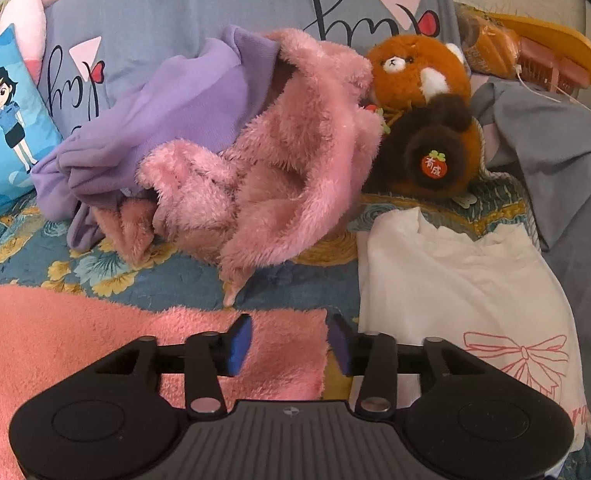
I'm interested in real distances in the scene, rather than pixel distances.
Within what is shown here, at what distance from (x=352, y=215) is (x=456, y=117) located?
0.166 metres

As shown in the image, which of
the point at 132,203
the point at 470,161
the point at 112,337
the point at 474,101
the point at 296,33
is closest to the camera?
the point at 112,337

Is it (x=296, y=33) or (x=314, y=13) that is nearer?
(x=296, y=33)

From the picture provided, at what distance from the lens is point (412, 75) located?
0.272 m

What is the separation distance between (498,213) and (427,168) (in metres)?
0.117

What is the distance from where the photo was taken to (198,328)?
17.7 cm

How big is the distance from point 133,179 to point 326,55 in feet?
0.629

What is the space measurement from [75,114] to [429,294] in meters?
0.689

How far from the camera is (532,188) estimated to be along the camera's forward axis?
0.724ft

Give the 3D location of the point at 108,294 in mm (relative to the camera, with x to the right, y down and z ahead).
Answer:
(-161, 45, 207)

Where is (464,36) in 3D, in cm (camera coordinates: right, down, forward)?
(26.7, -32.7, 31.2)

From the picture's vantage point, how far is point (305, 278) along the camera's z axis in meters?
0.226

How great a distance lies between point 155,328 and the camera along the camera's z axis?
17.6cm

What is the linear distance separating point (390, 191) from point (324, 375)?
0.224 m

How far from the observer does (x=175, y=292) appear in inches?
8.43

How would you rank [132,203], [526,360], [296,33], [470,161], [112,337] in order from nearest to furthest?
[526,360] → [112,337] → [296,33] → [132,203] → [470,161]

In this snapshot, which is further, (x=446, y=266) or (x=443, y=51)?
(x=443, y=51)

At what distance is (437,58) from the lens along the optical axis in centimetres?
26.1

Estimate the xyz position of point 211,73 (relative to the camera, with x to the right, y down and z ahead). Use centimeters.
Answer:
(-6.8, -13.6, 19.9)

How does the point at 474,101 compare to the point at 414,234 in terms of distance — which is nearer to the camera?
the point at 414,234

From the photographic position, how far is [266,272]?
229mm

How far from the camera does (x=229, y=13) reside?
35.5cm

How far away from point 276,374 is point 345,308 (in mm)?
74
